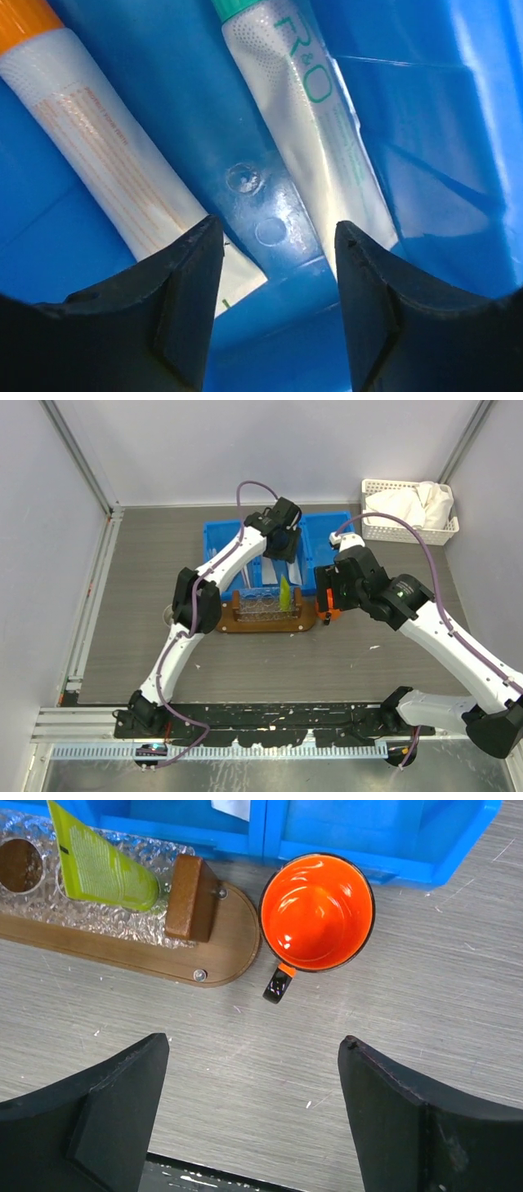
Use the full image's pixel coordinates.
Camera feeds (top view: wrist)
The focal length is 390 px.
**Question:** Forward gap along the approach axis between gripper tips and the orange cap at pixel [13, 17]? (in mm)
**Answer:** 49mm

**Question:** Camera view: the orange cap at pixel [13, 17] left or right of the gripper?
**Answer:** left

